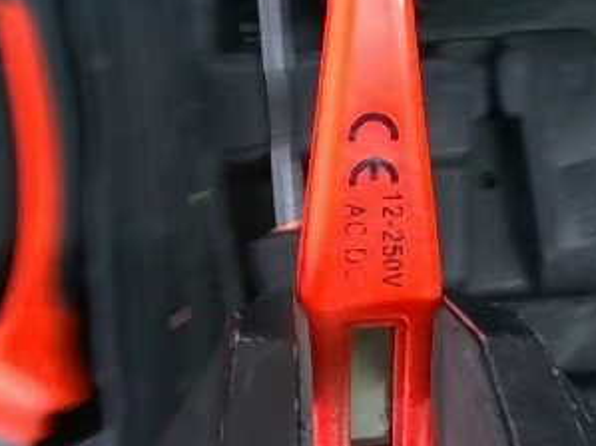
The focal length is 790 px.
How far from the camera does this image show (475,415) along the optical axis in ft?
0.240

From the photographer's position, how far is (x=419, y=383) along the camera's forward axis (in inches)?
3.66

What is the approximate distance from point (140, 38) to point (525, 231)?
8.0cm

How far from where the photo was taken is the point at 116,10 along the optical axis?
143 millimetres

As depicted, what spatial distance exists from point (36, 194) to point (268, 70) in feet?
0.157

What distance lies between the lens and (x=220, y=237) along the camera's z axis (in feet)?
0.472

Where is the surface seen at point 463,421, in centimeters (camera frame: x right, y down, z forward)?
(1.6, 2.0, 7.7)

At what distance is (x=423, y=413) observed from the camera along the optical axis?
0.308ft

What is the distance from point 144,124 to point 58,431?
0.185 feet

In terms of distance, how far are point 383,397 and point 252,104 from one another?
0.239 feet

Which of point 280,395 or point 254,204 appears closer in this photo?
point 280,395

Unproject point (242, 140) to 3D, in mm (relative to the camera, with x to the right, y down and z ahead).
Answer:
(-10, -15, 148)

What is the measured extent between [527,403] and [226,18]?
10.4cm

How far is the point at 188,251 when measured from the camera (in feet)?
0.463

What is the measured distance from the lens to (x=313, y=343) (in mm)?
90

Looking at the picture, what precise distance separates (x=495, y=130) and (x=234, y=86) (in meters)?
0.050

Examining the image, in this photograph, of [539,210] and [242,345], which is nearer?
[242,345]

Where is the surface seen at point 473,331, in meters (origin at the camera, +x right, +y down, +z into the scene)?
(0.018, 0.011, 0.082)

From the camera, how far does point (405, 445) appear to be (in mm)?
95

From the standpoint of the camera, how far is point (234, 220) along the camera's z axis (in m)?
0.146

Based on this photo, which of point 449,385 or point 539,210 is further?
point 539,210
